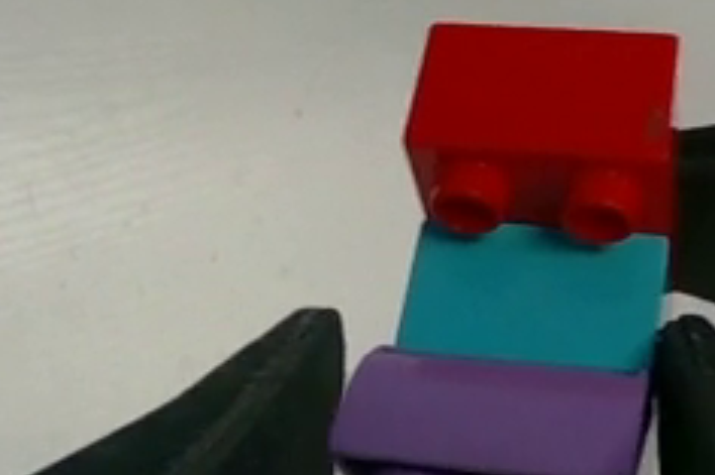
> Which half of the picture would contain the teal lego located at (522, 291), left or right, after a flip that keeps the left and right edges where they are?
right
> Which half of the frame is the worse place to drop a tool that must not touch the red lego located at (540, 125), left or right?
right
